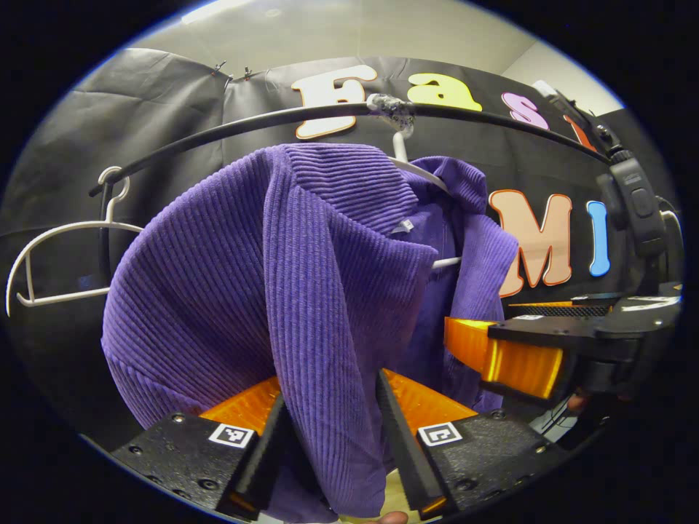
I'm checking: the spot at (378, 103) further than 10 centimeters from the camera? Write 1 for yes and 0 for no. 1
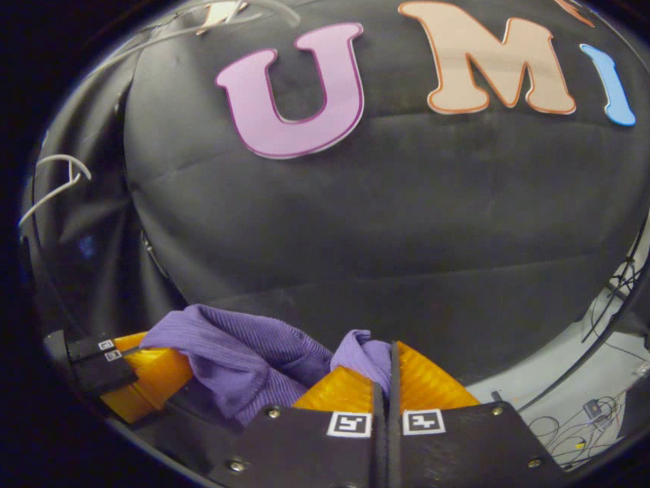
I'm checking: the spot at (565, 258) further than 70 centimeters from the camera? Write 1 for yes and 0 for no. 0
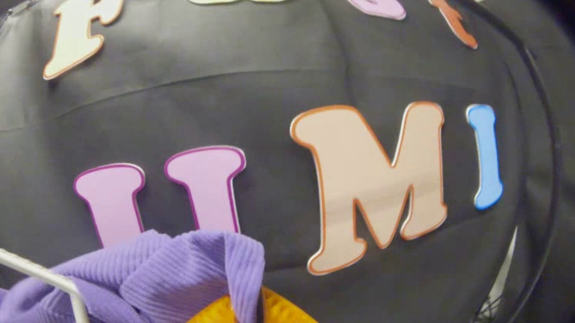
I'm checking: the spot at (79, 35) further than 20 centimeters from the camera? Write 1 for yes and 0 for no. 1
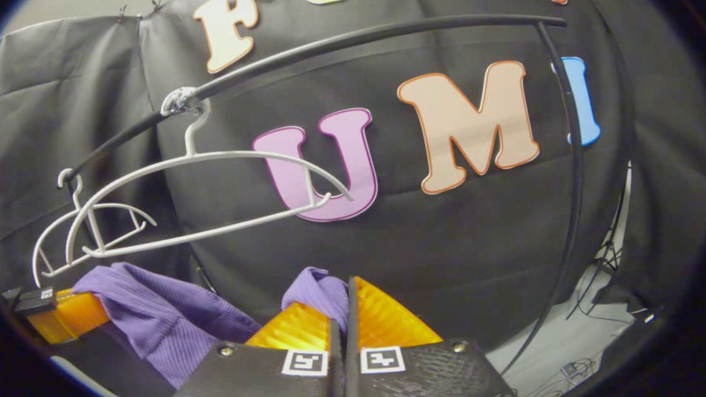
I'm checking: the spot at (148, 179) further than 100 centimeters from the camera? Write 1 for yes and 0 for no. 0
